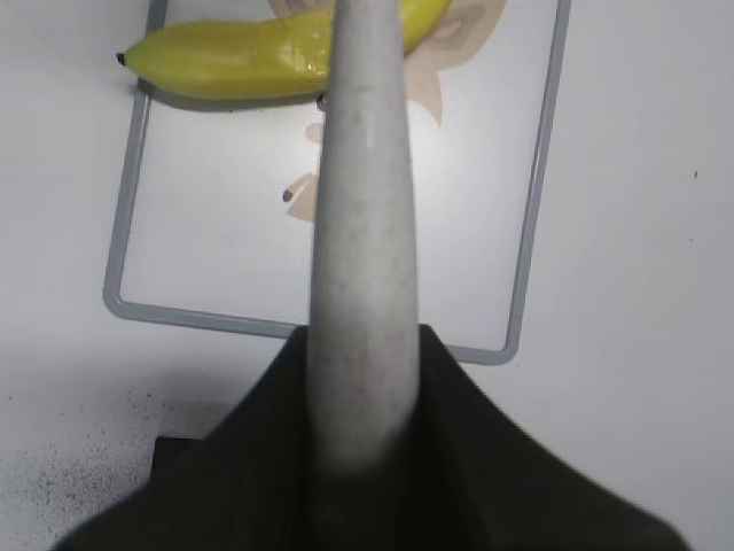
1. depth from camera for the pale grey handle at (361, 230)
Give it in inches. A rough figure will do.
3 in, roughly.
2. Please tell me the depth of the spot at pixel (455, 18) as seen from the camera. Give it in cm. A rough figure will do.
I'd estimate 30 cm.
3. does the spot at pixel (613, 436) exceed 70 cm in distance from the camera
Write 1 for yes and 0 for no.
0
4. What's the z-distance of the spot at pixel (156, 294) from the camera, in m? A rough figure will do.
Roughly 0.28 m from the viewpoint.
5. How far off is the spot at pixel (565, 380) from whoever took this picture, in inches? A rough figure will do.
It's roughly 13 in from the lens.
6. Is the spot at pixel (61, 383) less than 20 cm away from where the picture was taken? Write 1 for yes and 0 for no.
0
